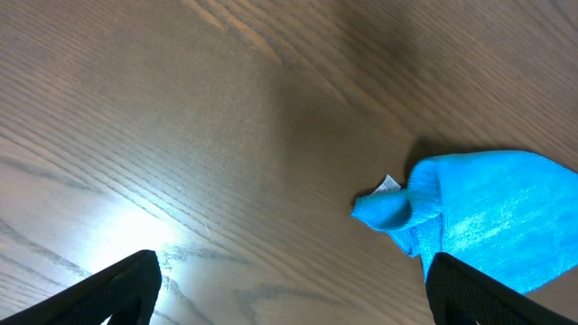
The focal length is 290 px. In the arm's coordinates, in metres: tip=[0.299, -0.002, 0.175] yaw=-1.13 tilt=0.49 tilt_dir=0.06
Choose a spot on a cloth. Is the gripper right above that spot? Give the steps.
Cloth: at (484, 208)
Spot straight below the gripper: (251, 197)
Gap right in the image ≈ 0.248 m
Gap up in the image ≈ -0.012 m
Image right, in the arm's axes = (cos(yaw), sin(yaw)) = (cos(-1.13), sin(-1.13)) = (0.427, -0.904)
Image up, in the arm's axes = (-sin(yaw), cos(yaw)) = (0.904, 0.427)
Move = gap right × image right + gap up × image up = 0.248 × (0.427, -0.904) + (-0.012) × (0.904, 0.427) = (0.095, -0.229) m
New position = tip + move = (0.299, -0.002) + (0.095, -0.229) = (0.394, -0.231) m
Length of the move = √(0.095² + (-0.229)²) = 0.248 m
Lined up (within 0.02 m)? 0.248 ≥ 0.02, so no
